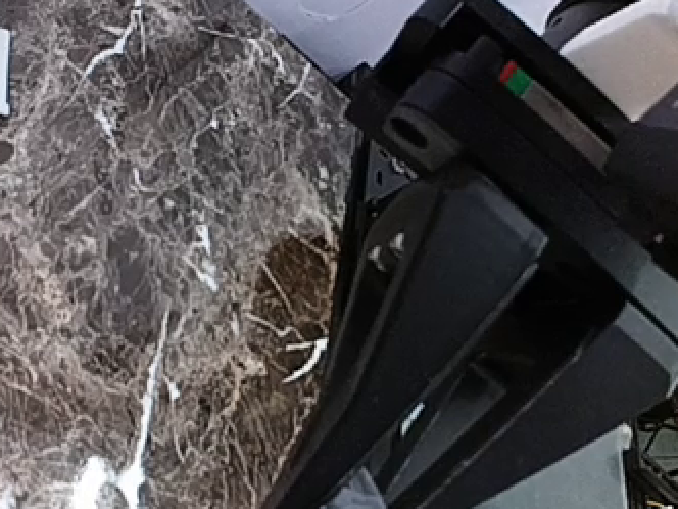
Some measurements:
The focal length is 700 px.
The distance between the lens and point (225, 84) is 501 millimeters.
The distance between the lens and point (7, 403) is 278 millimeters.
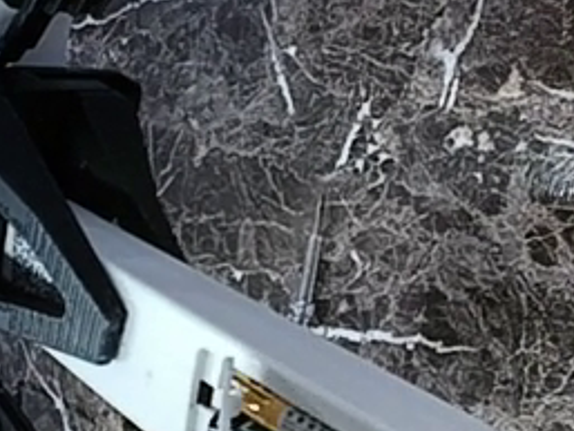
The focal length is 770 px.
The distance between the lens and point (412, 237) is 368 millimeters.
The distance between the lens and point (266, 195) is 454 millimeters.
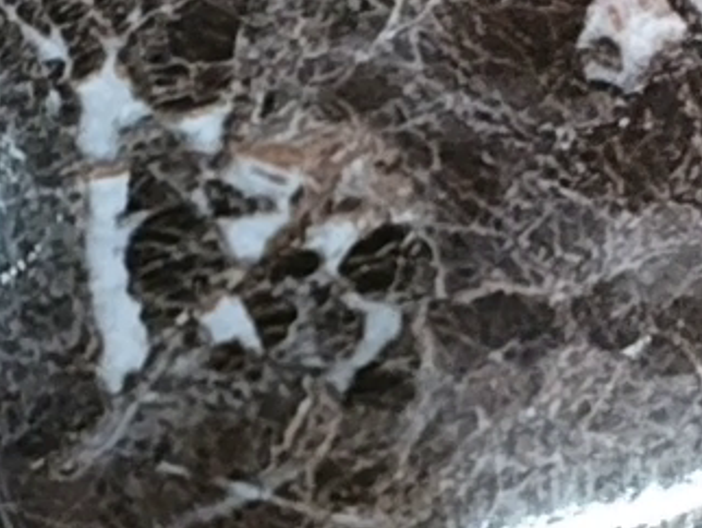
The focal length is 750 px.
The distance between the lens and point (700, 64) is 92 millimeters.
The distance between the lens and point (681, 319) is 95 millimeters.
